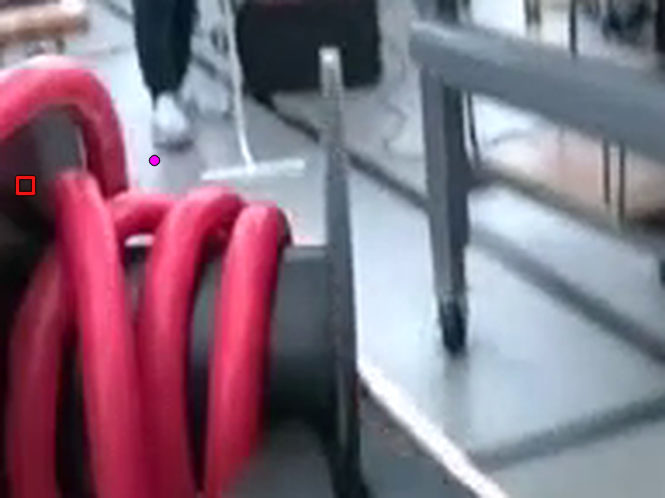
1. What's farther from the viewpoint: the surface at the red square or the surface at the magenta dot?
The surface at the magenta dot.
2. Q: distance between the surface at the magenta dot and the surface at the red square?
About 3.74 m.
